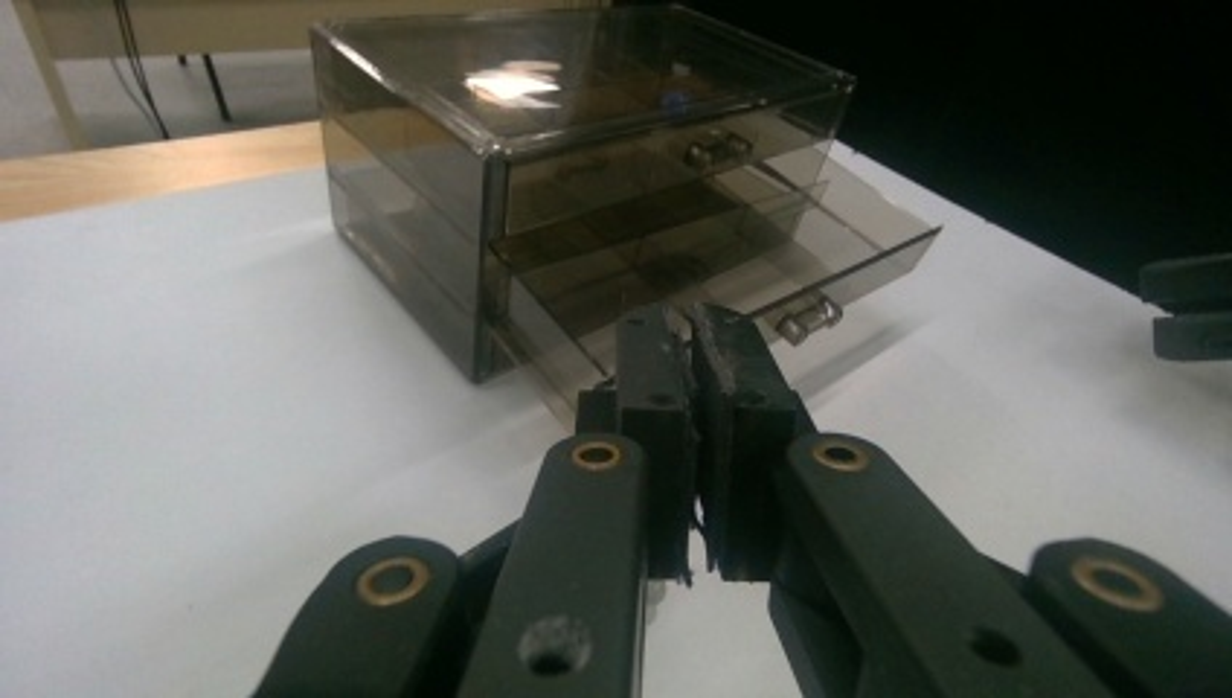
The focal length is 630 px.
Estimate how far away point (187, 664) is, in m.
0.173
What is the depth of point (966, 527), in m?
0.257
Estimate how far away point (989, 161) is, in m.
0.936
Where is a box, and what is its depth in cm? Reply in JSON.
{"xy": [582, 173], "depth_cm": 23.1}
